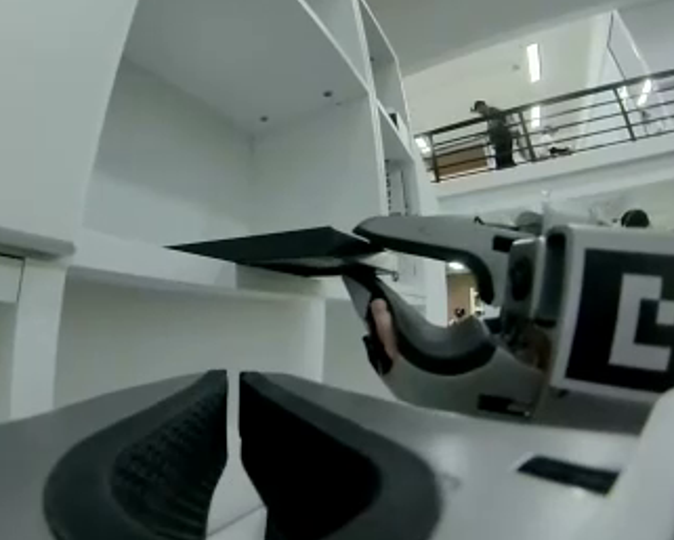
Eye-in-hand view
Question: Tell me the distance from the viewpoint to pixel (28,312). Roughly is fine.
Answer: 7 cm

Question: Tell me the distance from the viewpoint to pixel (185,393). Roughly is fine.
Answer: 9 cm

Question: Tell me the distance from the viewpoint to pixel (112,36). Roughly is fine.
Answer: 9 cm

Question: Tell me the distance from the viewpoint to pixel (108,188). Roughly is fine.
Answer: 31 cm

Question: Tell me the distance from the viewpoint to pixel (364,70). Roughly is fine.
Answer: 48 cm

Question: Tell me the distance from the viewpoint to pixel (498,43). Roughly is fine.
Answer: 453 cm

